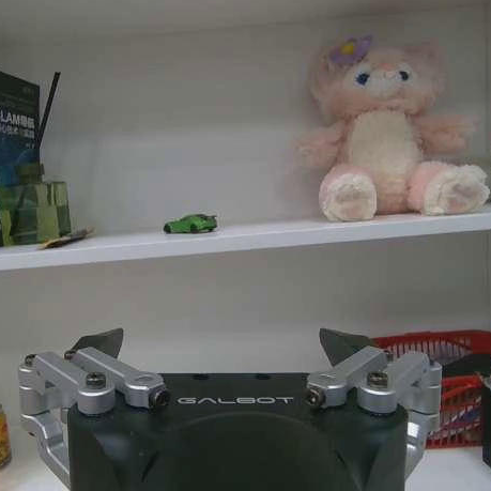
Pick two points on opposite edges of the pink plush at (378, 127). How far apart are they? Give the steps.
Real size ≈ 20.8 cm
Opposite edges: (317, 132), (470, 121)
Size in the image = √((470 − 317)² + (132 − 121)²) = 153 px
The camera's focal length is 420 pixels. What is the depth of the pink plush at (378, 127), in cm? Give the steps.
Distance = focal length × real size ÷ size in the image = 420 × 20.8 ÷ 153 = 57.1 cm
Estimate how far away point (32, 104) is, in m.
0.696
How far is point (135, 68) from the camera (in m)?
0.707
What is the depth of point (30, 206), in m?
0.608
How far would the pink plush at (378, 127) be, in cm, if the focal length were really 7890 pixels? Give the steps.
Distance = focal length × real size ÷ size in the image = 7890 × 20.8 ÷ 153 = 1072.6 cm
